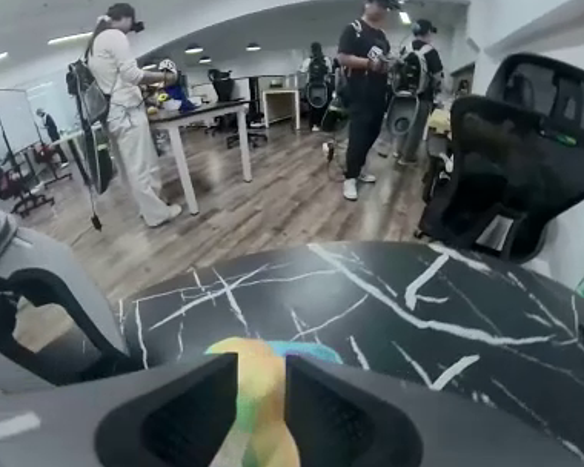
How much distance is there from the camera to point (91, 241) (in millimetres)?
1484

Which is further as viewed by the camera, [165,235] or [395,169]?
[395,169]

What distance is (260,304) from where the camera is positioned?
0.20 m

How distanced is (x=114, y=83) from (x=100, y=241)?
46.42 inches

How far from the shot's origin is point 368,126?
1.65 m

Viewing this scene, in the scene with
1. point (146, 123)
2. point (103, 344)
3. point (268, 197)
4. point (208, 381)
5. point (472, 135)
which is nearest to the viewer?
point (208, 381)

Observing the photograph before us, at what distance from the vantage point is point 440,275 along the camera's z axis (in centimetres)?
22.4

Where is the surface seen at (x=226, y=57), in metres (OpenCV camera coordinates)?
(-1.294, -3.743, 4.115)

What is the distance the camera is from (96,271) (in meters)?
1.22

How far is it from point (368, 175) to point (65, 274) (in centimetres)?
232.9

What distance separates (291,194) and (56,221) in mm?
2567

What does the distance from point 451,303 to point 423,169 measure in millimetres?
2735

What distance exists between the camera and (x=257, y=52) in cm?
398.9

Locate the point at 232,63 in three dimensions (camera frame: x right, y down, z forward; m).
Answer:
(-1.173, -3.616, 4.191)

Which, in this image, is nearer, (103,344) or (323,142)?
(103,344)

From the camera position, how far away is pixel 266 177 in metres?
2.29

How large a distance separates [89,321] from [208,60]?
584.9cm

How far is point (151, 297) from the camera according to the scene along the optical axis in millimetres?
206

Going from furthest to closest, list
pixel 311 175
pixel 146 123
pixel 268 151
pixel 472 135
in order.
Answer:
1. pixel 268 151
2. pixel 311 175
3. pixel 146 123
4. pixel 472 135

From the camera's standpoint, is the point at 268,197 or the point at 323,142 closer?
the point at 268,197

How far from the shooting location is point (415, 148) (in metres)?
2.51

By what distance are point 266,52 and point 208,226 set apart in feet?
14.06

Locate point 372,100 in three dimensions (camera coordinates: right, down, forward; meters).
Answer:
(0.589, -0.946, 1.512)
